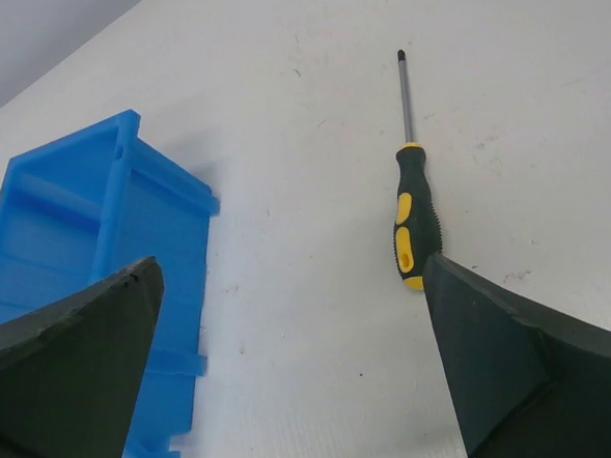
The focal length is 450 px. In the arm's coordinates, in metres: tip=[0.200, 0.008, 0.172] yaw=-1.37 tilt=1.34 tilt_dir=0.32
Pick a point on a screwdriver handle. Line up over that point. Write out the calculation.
Screwdriver handle: pixel (418, 227)
Going straight down, the gripper lands at: (418, 337)
Offset right in the image: about 0.013 m
Offset up in the image: about 0.063 m
Image right, in the arm's axes = (cos(yaw), sin(yaw)) = (cos(-1.37), sin(-1.37)) = (0.199, -0.980)
Image up, in the arm's axes = (-sin(yaw), cos(yaw)) = (0.980, 0.199)
Move = offset right * image right + offset up * image up = 0.013 * (0.199, -0.980) + 0.063 * (0.980, 0.199) = (0.064, 0.000) m
Goal = tip + move = (0.200, 0.008) + (0.064, 0.000) = (0.264, 0.008) m
Distance to move = sqrt(0.064^2 + 0.000^2) = 0.064 m
Lined up to begin with (within 0.02 m)? 0.064 >= 0.02, so no
